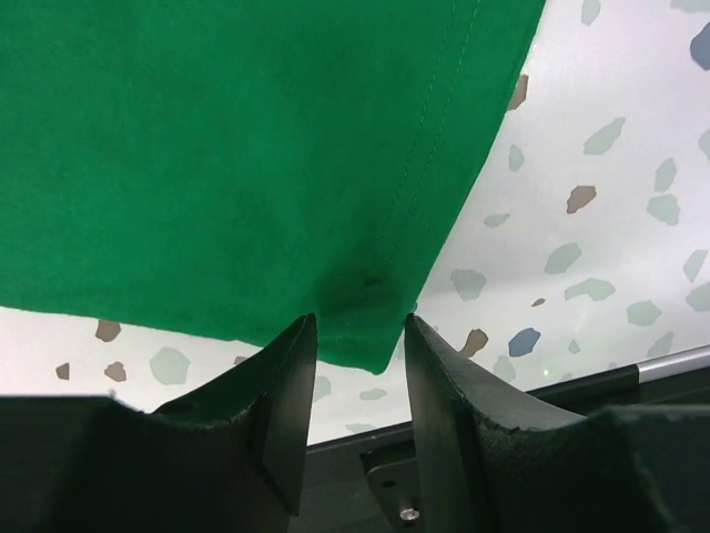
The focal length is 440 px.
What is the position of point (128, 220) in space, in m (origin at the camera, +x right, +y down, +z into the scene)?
(-0.076, -0.017, 0.139)

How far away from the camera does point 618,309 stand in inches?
6.77

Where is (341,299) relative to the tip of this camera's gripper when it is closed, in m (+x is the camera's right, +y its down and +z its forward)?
(-0.007, -0.008, 0.011)

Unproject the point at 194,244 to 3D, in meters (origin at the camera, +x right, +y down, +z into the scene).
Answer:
(-0.057, -0.010, 0.146)

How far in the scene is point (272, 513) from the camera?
0.079 meters

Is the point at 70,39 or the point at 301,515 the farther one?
the point at 301,515

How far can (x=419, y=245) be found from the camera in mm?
151

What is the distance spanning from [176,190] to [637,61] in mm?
140

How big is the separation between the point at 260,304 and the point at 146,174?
0.057 m

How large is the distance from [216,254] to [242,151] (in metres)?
0.038

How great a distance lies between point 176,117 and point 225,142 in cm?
1.5

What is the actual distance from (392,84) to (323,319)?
0.280 feet

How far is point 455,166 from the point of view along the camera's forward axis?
135 mm

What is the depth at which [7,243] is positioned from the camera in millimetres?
140

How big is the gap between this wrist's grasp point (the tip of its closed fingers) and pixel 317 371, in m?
0.043

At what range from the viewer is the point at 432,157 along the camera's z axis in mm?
133

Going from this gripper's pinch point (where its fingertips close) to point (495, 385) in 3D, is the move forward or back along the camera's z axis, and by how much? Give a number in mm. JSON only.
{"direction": "back", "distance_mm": 64}

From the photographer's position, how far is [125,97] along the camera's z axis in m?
0.119

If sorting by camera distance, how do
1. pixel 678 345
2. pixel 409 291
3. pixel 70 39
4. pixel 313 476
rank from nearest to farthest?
pixel 70 39 → pixel 409 291 → pixel 678 345 → pixel 313 476

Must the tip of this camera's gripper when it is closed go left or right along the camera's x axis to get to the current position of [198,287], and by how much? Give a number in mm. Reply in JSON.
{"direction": "left", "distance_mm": 58}

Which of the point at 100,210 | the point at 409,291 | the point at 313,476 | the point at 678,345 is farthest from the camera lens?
the point at 313,476

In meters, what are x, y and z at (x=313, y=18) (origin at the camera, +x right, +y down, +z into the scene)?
(-0.013, -0.065, 0.111)

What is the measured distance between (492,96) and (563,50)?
0.022 meters

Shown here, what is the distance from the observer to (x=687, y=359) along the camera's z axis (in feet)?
0.614

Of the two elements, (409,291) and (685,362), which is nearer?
(409,291)

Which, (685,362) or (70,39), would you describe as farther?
(685,362)

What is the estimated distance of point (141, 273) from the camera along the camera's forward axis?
0.151 m
